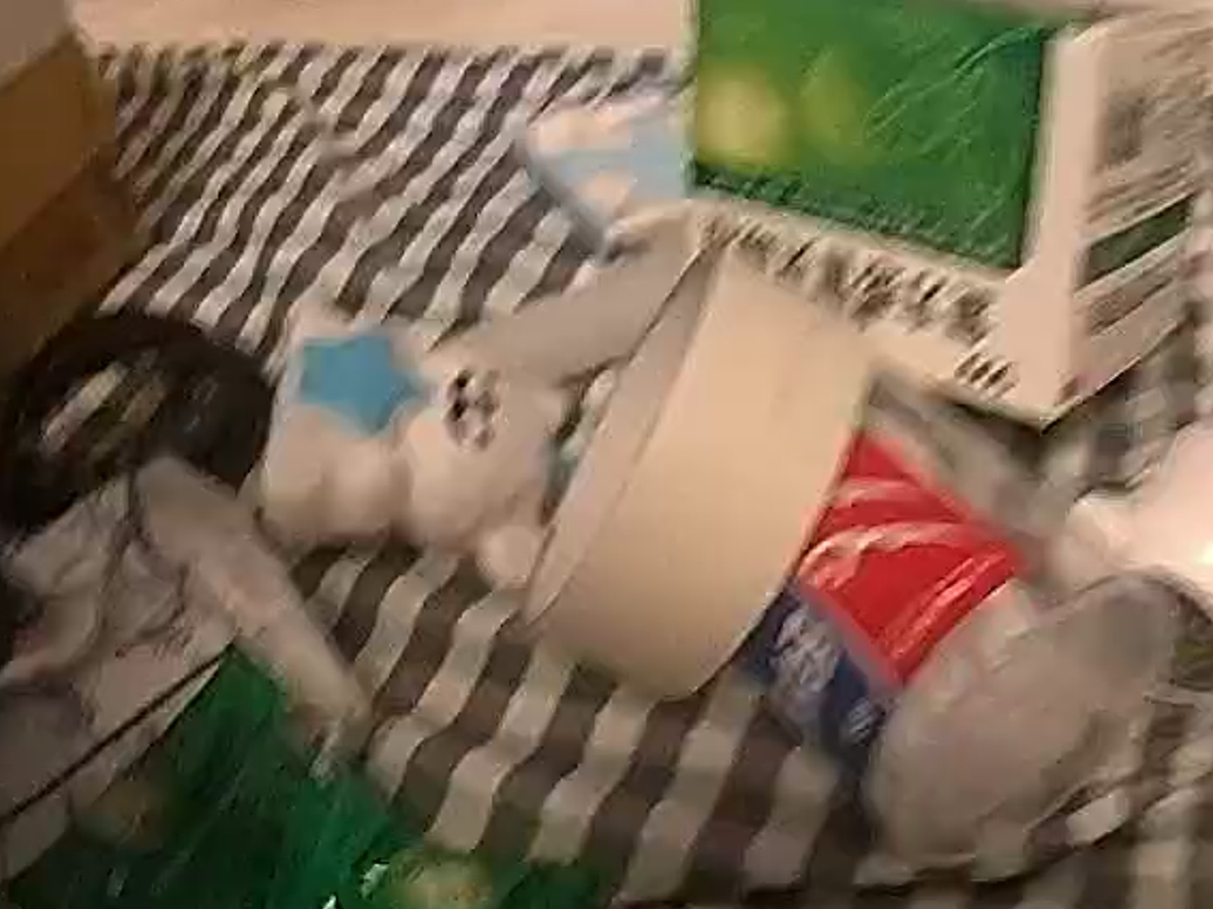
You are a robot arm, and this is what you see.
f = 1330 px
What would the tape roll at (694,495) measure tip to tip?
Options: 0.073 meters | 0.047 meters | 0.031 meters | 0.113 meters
0.073 meters

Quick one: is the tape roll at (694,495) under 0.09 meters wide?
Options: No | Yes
Yes

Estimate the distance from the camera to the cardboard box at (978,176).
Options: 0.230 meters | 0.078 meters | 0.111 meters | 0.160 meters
0.230 meters

